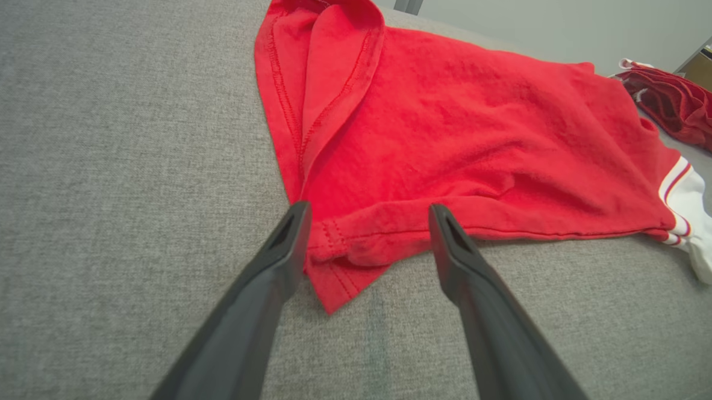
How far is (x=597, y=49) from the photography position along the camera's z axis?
0.79m

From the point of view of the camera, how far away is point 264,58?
0.20 m

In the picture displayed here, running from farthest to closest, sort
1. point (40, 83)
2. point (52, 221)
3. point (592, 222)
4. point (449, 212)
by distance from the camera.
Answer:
point (592, 222) → point (40, 83) → point (52, 221) → point (449, 212)

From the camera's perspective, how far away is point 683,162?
24.2 centimetres

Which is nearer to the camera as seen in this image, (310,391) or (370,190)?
(310,391)

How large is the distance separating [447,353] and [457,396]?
1.7 cm

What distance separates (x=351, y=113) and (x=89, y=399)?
164mm

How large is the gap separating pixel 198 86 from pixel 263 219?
0.10 meters

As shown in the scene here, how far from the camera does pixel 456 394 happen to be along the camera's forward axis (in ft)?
0.42

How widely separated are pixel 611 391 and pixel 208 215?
9.00 inches

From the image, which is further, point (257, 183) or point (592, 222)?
point (592, 222)

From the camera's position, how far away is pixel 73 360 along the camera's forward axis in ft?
0.32

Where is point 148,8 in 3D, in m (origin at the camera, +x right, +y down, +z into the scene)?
(-0.154, -0.143, 0.210)

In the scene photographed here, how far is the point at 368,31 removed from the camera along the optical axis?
0.21 meters

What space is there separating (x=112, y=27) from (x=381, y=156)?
19.8 centimetres

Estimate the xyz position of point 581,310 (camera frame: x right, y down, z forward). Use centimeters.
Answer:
(13.1, 6.4, 16.5)

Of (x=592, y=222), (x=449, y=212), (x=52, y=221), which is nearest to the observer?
(x=449, y=212)

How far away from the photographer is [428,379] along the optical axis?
5.02 inches

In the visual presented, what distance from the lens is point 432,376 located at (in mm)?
128

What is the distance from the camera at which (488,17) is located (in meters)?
0.69

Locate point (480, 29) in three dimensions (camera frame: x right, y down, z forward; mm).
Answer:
(311, -427, 716)

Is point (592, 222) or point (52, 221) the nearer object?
point (52, 221)

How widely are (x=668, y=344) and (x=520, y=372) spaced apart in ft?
0.72
